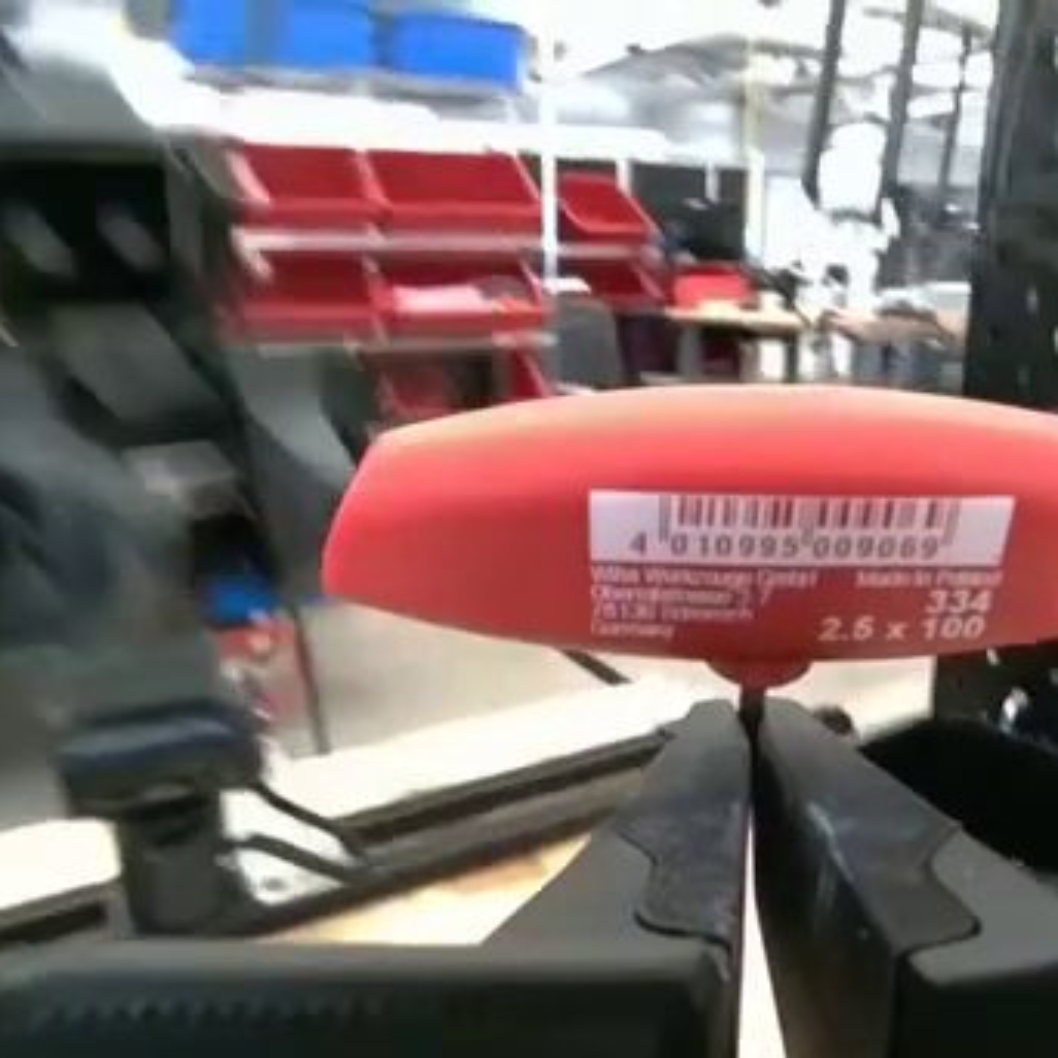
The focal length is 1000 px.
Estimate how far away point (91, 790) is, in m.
0.454
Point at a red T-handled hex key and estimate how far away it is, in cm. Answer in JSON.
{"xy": [759, 530], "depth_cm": 8.2}
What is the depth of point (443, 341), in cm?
352.9
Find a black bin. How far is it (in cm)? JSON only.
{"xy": [1056, 808], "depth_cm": 33.7}
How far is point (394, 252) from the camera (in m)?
3.401
